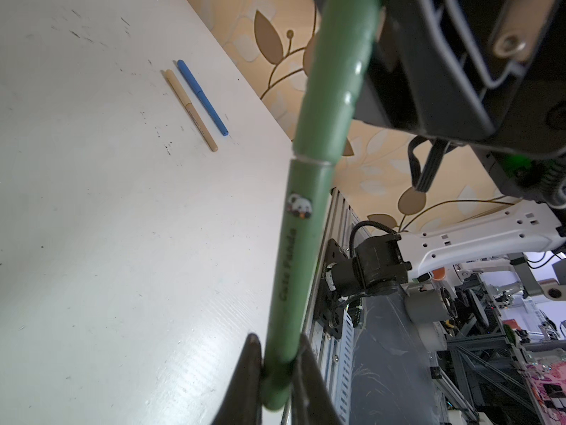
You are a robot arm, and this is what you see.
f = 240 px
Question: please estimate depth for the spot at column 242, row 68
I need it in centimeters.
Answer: 62

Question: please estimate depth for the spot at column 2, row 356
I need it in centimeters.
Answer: 16

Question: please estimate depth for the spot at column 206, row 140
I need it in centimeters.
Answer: 38

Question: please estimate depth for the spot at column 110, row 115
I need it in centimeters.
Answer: 28

